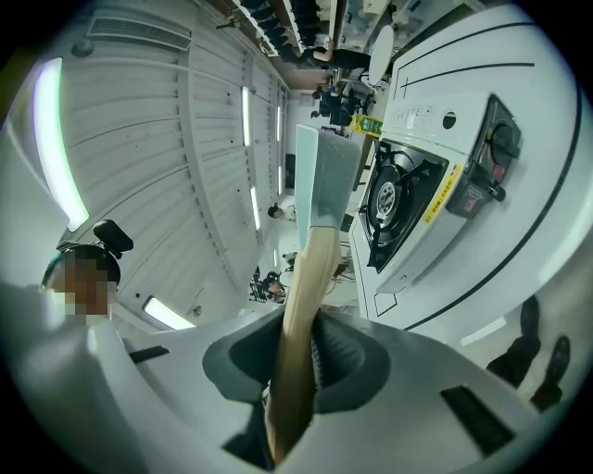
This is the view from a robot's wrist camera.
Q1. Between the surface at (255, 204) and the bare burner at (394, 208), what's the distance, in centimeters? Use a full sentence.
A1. The direct distance between the surface at (255, 204) and the bare burner at (394, 208) works out to 381.6 cm.

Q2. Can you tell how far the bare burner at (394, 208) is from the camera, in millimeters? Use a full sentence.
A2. The z-distance from the camera to the bare burner at (394, 208) is 223 mm.

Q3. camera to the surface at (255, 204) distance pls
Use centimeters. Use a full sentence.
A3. Looking through the camera, the surface at (255, 204) is about 366.7 cm away.

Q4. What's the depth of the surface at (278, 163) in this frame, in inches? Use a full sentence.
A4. Measured from the camera, the surface at (278, 163) is 199.3 in away.

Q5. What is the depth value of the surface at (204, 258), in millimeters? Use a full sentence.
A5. Seen from the camera, the surface at (204, 258) lies at a depth of 2539 mm.

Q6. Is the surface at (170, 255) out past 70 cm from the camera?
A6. Yes.

